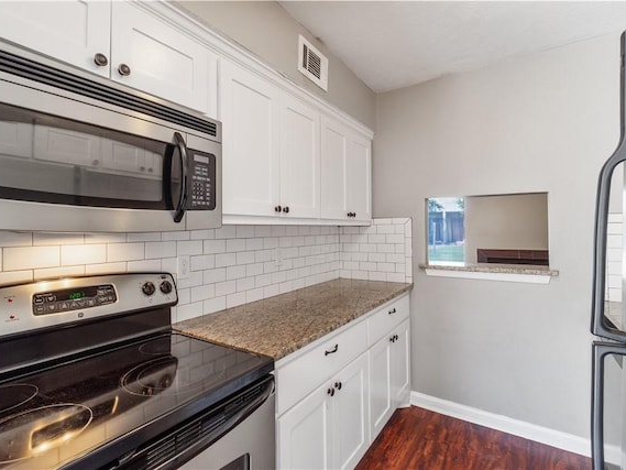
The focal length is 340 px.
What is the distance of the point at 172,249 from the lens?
4.85 feet

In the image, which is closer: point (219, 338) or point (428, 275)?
point (219, 338)

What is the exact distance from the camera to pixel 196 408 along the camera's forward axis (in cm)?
85

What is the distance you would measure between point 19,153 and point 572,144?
2.58 metres

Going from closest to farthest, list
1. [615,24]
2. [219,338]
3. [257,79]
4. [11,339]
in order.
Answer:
[11,339] → [219,338] → [257,79] → [615,24]

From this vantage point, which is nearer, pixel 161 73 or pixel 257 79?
pixel 161 73

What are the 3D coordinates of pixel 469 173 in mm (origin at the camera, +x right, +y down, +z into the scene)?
(1073, -425, 2352)

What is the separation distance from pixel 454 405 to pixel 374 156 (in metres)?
1.94

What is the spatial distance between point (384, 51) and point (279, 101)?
902 millimetres

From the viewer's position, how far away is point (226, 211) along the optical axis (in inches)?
53.7

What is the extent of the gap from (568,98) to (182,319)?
2.49m

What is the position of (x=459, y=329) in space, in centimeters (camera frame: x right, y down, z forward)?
(103, 67, 241)

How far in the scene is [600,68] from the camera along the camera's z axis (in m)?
1.97

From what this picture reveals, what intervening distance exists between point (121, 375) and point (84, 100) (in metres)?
0.78

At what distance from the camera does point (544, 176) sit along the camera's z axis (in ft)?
6.96

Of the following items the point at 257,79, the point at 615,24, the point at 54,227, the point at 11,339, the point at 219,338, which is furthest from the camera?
the point at 615,24

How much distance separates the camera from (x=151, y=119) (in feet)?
3.42

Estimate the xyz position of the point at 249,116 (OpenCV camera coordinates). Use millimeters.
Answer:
(-286, -529, 1490)

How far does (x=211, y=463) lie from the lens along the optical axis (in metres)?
0.89

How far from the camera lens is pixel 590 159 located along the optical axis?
1996 mm

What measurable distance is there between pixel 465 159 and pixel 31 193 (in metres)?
2.38

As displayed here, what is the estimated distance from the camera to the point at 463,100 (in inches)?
93.6
